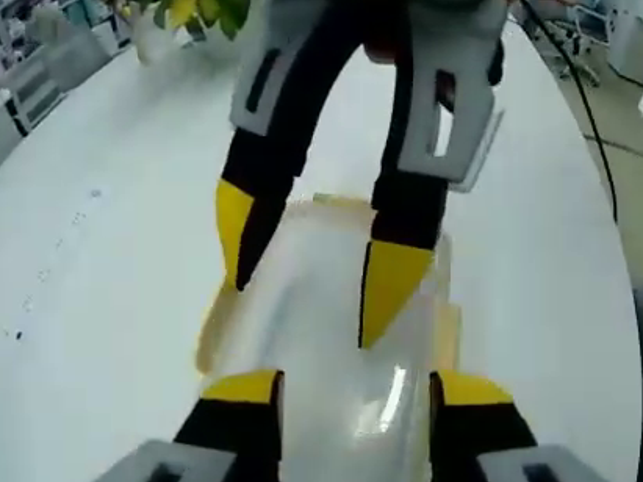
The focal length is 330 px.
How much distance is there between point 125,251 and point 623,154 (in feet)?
8.37

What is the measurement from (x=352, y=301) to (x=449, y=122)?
0.24 m

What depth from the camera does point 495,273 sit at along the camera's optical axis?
0.23 metres

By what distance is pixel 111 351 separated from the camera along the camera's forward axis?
0.756ft

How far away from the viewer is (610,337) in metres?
0.18

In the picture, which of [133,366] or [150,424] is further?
[133,366]

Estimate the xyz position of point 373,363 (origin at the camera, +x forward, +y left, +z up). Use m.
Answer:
(0.206, -0.032, -0.081)

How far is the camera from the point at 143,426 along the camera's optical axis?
0.19m

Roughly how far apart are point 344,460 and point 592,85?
132.30 inches

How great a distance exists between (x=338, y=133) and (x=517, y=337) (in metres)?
0.27

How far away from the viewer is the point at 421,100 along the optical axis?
0.305 ft

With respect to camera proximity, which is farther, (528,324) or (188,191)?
(188,191)

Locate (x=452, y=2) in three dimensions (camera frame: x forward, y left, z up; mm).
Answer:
(77, -39, 74)

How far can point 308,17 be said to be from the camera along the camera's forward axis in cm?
10.2

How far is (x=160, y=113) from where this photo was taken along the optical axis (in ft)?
1.49

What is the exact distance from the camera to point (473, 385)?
93 mm

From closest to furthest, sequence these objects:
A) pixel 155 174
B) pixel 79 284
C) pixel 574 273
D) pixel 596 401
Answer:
pixel 596 401
pixel 574 273
pixel 79 284
pixel 155 174

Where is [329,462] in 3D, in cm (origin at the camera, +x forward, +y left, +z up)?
(17.1, -0.1, -13.7)

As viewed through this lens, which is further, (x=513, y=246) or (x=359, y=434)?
(x=513, y=246)

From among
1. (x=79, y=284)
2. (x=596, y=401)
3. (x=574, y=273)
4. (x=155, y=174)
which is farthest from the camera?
(x=155, y=174)

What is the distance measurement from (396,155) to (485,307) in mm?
168

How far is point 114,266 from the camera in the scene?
28.3cm

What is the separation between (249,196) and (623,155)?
8.072 ft
